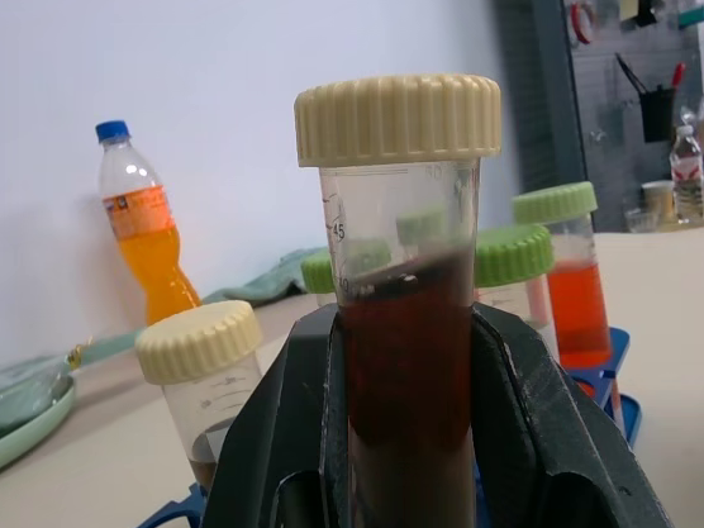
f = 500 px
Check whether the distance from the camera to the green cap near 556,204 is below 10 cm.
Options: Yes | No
No
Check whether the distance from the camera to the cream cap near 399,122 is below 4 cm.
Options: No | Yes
No
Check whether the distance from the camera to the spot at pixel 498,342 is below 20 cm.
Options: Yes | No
Yes
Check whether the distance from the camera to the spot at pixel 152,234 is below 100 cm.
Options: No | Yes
Yes
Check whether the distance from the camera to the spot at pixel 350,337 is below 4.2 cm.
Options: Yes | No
No
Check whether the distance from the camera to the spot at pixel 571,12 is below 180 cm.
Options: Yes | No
Yes
